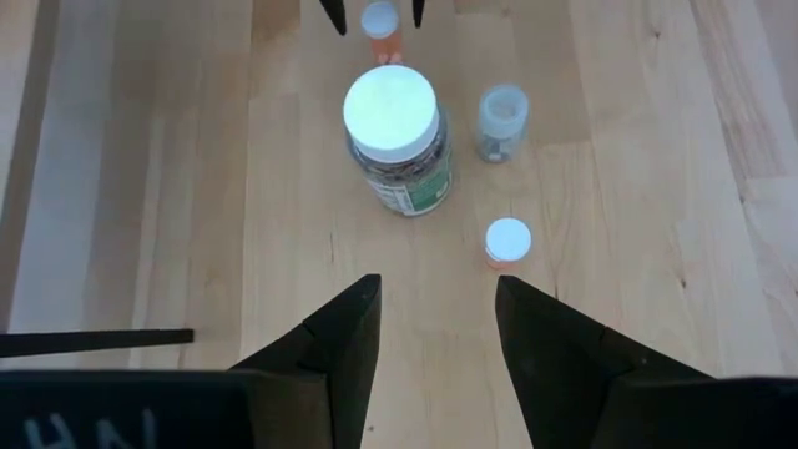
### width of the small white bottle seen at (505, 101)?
1.2 inches

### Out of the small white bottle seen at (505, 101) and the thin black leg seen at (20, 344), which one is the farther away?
The small white bottle

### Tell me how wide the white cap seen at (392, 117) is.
2.0 inches

